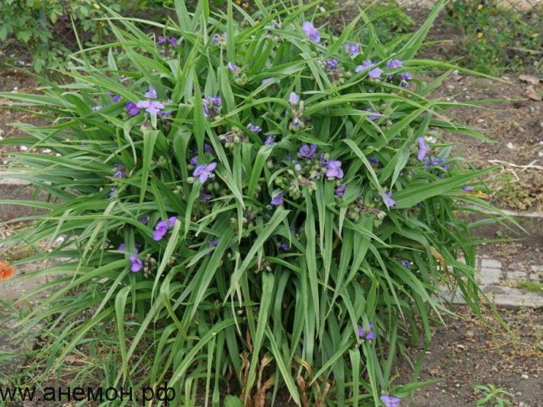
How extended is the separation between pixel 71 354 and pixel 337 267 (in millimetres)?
1171

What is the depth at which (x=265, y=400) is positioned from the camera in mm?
2733

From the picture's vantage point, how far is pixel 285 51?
2.68 metres

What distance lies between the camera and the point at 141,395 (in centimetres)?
275

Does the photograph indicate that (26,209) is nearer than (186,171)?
No

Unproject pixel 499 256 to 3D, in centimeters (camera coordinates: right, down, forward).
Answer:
(123, 29, 400)

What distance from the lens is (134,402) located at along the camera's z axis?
2.66 meters

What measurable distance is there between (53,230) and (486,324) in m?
1.82

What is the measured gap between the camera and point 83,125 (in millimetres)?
2673

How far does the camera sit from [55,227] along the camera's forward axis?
102 inches

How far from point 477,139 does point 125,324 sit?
283cm

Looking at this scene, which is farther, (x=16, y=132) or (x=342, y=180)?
(x=16, y=132)

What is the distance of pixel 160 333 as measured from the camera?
2704 mm

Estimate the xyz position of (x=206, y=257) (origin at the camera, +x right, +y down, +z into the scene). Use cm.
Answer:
(-22, 18, 251)

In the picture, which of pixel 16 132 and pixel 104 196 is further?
pixel 16 132

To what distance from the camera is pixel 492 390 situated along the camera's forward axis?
9.07 ft

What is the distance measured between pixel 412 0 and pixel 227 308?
434 cm

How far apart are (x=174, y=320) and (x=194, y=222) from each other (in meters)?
0.35

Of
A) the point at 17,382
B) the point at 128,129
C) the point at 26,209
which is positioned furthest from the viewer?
the point at 26,209

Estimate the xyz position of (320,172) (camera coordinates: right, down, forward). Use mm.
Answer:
(166, -104, 2508)

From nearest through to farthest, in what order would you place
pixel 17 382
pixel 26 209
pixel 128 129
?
pixel 128 129, pixel 17 382, pixel 26 209

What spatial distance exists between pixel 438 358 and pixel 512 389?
12.2 inches

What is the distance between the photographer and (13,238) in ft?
8.80
